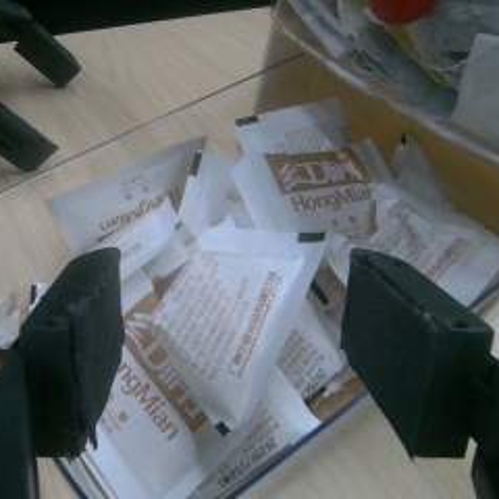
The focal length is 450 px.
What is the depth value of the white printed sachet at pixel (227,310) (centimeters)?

roughly 14.3cm

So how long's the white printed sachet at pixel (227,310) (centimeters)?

roughly 6.0cm

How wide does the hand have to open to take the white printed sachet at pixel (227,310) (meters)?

roughly 0.041m

